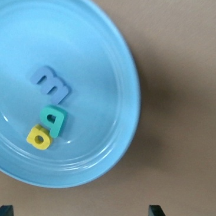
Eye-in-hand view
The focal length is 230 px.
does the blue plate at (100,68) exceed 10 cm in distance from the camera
Yes
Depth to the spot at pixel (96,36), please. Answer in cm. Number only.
19.5
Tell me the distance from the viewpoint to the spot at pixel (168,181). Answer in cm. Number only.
24.2
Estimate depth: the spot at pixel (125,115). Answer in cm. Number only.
20.7
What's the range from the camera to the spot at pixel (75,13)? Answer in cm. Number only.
19.0
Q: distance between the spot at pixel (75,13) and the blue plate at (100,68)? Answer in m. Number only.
0.049
